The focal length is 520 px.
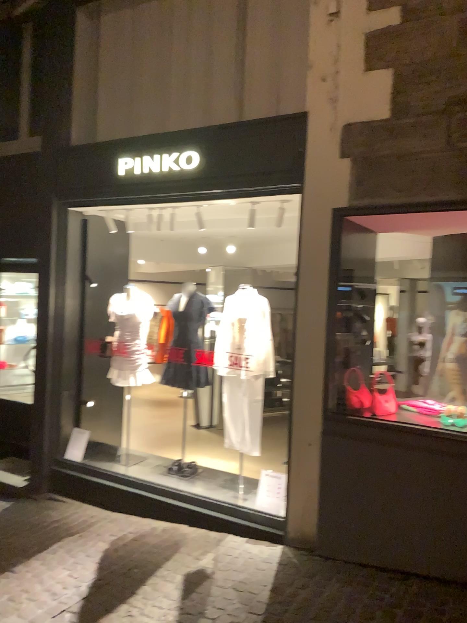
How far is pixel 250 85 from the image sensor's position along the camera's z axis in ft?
14.0

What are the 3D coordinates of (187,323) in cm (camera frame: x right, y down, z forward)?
(-41, 17, 473)

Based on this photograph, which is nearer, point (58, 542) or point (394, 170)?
point (394, 170)

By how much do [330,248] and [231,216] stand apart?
56.9 inches

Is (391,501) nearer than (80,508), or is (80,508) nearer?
(391,501)

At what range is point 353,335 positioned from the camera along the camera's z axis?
3877 millimetres

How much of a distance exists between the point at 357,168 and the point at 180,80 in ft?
6.73

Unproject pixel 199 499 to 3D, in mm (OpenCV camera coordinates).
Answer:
(-267, 1564, 4184)

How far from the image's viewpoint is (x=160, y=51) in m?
4.77

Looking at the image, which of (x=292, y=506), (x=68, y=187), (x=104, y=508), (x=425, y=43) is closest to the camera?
(x=425, y=43)

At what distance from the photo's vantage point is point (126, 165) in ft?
14.5

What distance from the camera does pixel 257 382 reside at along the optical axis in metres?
4.49

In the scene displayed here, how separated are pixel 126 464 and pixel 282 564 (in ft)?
6.70

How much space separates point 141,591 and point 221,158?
9.95ft

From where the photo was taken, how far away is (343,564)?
11.1 ft

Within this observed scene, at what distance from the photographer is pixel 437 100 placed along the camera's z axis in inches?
127

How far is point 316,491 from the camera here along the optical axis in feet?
11.8

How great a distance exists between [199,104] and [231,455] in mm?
3147

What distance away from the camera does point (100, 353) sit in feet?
16.3

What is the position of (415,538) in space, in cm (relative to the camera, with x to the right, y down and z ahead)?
(113, 144, 320)

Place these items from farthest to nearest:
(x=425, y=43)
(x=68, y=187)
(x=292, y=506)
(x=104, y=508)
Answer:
(x=68, y=187) → (x=104, y=508) → (x=292, y=506) → (x=425, y=43)

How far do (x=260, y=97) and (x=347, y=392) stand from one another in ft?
8.00

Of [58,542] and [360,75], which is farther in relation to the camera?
[58,542]
